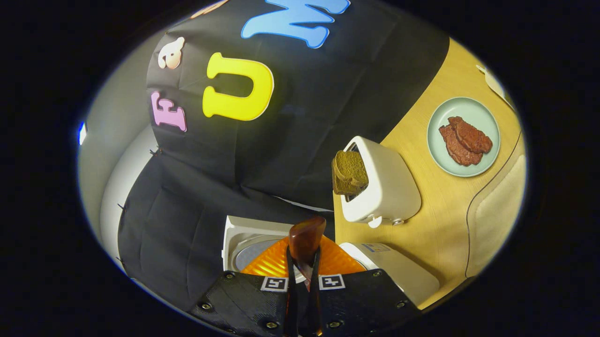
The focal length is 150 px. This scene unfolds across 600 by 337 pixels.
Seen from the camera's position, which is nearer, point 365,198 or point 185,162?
point 365,198

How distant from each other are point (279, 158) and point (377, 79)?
0.49m

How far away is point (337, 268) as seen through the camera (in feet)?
0.26

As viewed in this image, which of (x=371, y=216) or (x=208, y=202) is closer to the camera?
(x=371, y=216)

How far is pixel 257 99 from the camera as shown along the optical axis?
0.43 meters

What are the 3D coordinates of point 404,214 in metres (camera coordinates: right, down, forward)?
(0.215, 0.103, 0.245)

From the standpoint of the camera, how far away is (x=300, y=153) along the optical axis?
576 millimetres

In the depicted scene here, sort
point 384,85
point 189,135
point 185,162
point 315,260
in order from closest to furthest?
1. point 315,260
2. point 384,85
3. point 189,135
4. point 185,162

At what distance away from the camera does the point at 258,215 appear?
75.8 cm

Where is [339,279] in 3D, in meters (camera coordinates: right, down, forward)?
(0.022, 0.070, 0.062)

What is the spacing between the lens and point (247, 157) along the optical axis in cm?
62.3

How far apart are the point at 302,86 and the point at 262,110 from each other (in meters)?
0.16

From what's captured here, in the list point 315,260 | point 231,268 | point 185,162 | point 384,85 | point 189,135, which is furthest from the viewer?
point 185,162

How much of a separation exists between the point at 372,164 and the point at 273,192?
59.7 cm

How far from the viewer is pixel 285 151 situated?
578mm

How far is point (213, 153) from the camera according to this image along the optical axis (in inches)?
24.61

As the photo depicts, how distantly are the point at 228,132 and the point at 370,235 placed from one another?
2.172 ft

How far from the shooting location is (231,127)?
518mm

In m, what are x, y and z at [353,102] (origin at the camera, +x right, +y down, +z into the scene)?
(0.164, -0.245, 0.403)

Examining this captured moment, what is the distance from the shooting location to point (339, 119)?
1.501 feet

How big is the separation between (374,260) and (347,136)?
444 millimetres

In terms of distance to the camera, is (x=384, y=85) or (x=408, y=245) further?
(x=384, y=85)

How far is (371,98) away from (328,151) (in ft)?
0.88
